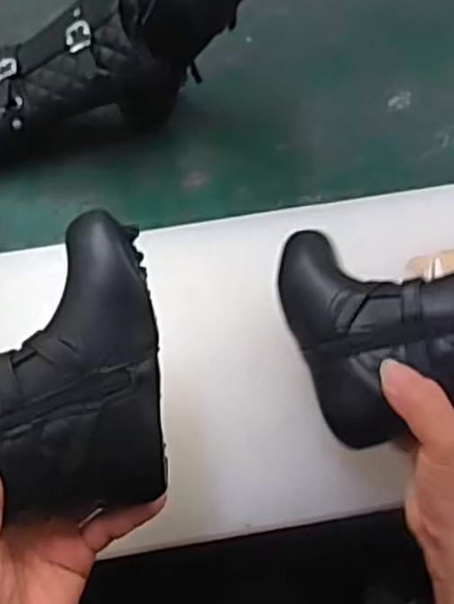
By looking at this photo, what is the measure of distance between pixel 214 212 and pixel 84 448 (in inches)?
13.33

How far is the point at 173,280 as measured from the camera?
0.479m

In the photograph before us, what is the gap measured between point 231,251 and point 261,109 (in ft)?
0.751

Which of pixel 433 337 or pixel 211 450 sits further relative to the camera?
pixel 211 450

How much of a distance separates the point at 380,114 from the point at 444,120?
0.197 ft

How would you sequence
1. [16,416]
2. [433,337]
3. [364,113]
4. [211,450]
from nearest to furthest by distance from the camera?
1. [16,416]
2. [433,337]
3. [211,450]
4. [364,113]

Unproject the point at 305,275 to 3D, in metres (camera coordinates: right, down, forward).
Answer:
(0.049, -0.015, 0.456)

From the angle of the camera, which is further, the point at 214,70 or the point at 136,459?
the point at 214,70

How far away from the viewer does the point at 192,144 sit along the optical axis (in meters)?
0.650

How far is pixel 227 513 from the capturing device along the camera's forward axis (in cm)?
43.8

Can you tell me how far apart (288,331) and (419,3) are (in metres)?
0.489

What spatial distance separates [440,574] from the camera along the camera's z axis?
384 millimetres

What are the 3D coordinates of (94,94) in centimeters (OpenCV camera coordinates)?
(-11.0, -16.8, 59.7)

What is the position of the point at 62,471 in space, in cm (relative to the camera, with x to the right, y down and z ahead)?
(-8.1, 8.5, 33.6)

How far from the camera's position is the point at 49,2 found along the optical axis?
2.446ft

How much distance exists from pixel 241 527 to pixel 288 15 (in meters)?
0.545

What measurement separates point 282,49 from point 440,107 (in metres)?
0.163

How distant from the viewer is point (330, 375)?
0.430 metres

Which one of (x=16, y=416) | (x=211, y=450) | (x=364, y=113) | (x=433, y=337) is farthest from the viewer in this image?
(x=364, y=113)

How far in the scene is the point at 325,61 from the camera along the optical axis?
2.388 ft

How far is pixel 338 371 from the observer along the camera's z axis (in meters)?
0.428

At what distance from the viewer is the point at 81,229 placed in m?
0.360

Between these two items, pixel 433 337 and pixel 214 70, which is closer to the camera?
pixel 433 337
